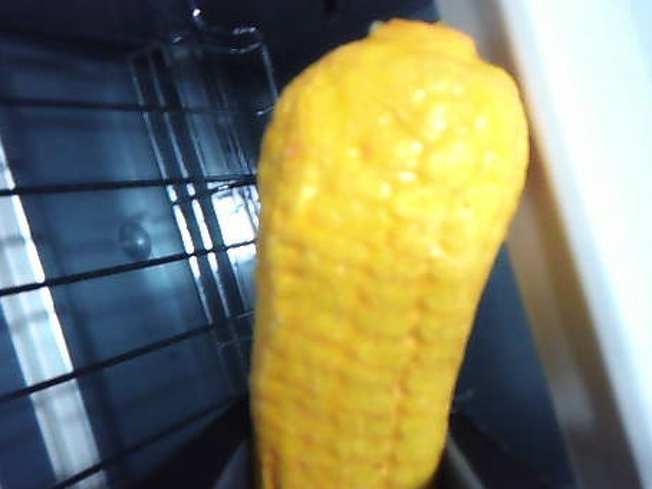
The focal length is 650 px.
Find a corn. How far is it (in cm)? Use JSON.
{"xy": [375, 330], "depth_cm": 8.7}
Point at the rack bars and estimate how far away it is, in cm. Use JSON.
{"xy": [35, 285], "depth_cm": 21.8}
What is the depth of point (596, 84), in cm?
11.7
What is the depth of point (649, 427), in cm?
10.8
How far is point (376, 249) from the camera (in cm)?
8.4
